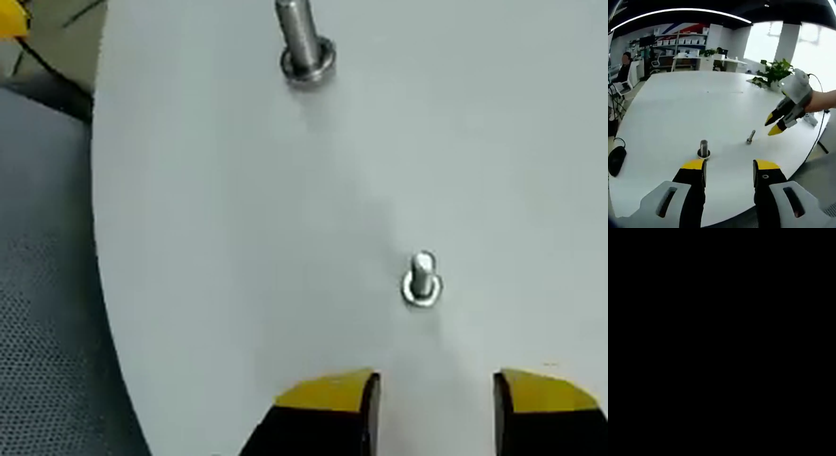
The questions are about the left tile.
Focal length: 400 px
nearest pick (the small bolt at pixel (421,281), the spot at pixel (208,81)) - the small bolt at pixel (421,281)
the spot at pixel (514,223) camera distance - 191 mm
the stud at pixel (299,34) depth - 213 mm
